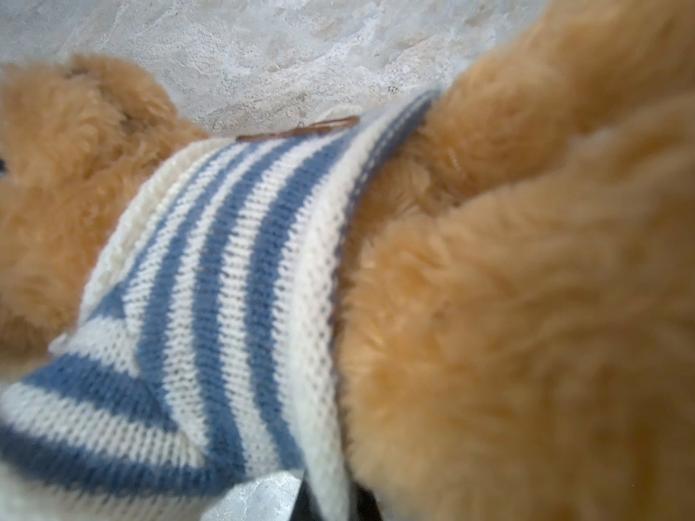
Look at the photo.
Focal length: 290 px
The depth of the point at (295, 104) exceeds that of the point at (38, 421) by 14.7 cm.
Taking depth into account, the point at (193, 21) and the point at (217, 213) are 26.5 cm apart.
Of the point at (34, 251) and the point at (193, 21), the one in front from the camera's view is the point at (34, 251).
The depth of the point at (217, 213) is 6.8 cm.
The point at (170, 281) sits 6.5 cm from the camera.
